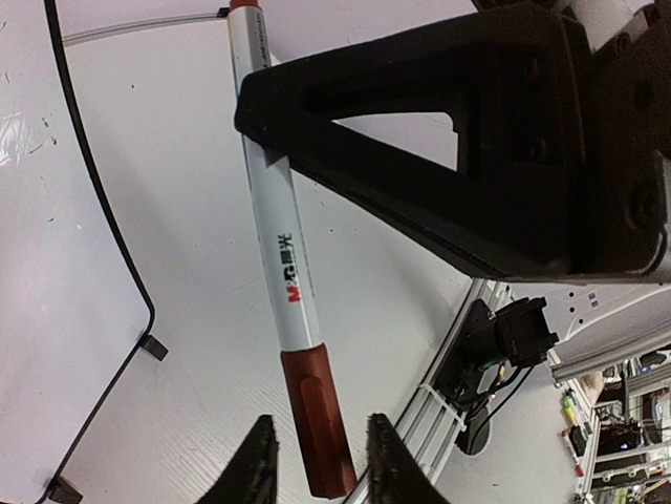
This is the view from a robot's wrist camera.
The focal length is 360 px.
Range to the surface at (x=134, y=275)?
0.244 m
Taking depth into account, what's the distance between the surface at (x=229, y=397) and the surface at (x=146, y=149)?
0.300 m
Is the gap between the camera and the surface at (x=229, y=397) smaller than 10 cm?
no
